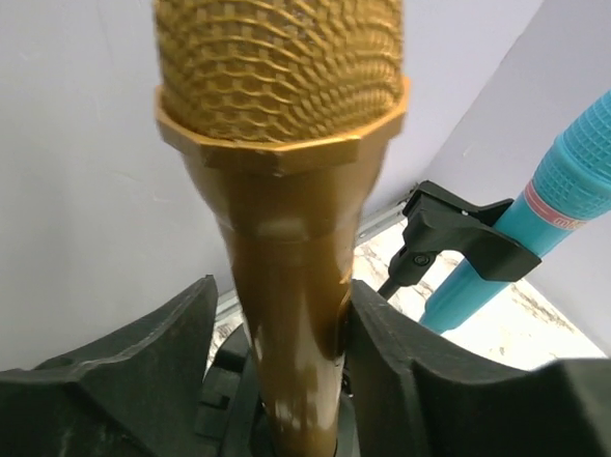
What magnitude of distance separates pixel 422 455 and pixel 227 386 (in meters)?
0.137

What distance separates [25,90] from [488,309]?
63.4 cm

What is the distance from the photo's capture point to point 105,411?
0.064 metres

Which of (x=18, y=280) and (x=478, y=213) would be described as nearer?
(x=478, y=213)

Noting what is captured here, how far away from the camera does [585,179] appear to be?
0.194m

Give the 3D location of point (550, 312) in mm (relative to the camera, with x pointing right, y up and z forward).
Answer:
(403, -138, 665)

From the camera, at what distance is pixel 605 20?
0.503m

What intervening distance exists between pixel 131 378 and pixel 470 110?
69.9cm

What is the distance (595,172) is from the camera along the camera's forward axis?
0.190 metres

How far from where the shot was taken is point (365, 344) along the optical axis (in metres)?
0.103

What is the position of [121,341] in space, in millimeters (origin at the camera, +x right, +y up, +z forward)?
(-40, -25, 88)

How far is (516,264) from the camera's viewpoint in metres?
0.240

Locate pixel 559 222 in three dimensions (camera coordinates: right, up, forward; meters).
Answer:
(0.135, 0.003, 0.216)

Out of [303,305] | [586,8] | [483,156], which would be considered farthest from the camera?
[483,156]

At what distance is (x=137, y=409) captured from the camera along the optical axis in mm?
77

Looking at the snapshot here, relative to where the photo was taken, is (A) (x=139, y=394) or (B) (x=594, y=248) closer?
(A) (x=139, y=394)

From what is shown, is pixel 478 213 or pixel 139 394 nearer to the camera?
pixel 139 394

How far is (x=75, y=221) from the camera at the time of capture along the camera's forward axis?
27.7 cm

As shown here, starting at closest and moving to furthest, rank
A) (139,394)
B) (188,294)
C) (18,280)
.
(139,394) < (188,294) < (18,280)

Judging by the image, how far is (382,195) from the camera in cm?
70.3

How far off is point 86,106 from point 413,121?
1.419ft

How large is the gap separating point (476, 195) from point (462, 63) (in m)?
0.270

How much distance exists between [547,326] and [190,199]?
0.596 metres
